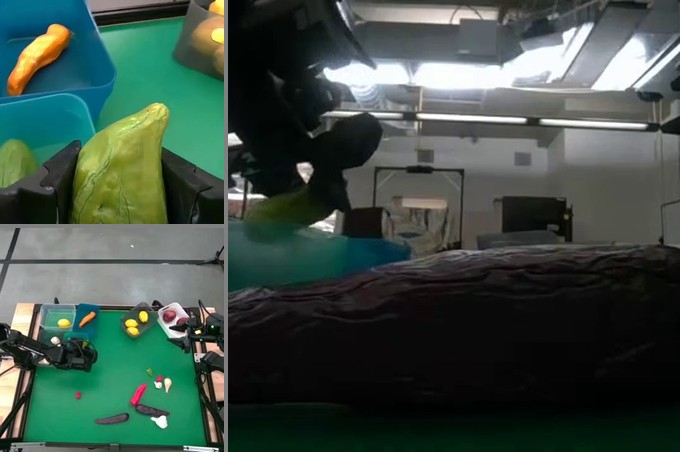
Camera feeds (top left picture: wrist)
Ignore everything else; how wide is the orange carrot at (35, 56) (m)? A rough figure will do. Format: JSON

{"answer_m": 0.03}

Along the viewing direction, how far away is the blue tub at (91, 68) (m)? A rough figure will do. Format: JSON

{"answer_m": 0.27}

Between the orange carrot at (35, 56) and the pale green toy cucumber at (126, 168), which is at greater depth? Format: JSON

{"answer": "orange carrot"}

